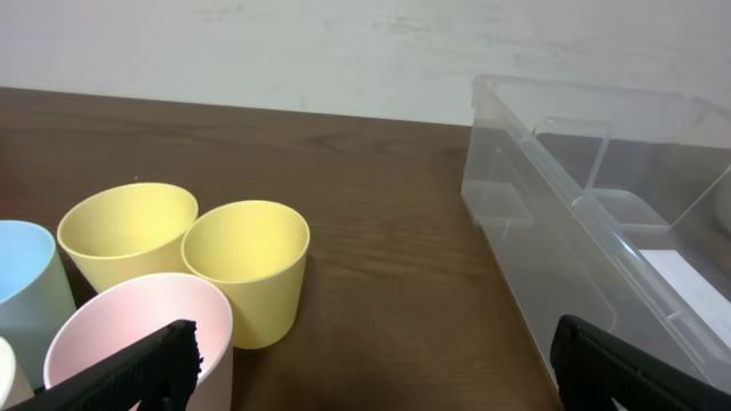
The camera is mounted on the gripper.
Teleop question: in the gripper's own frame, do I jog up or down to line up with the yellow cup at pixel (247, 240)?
down
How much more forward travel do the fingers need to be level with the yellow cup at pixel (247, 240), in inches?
6.5
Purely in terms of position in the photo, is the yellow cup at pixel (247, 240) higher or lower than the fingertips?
higher
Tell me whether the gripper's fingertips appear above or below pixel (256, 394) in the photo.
above
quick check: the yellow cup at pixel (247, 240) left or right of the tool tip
left
